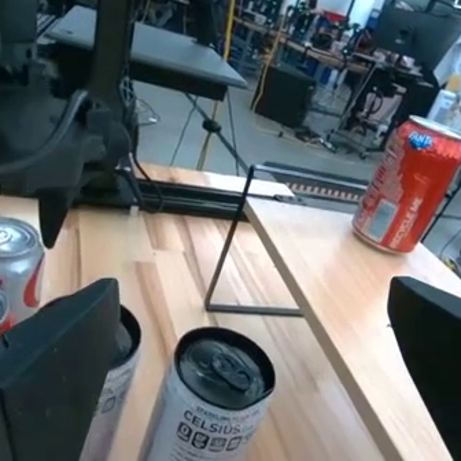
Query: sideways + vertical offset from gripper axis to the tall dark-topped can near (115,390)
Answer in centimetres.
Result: Move 6.1 centimetres left and 10.2 centimetres down.
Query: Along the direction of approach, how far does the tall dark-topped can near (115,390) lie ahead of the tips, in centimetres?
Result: About 8.0 centimetres, forward only.
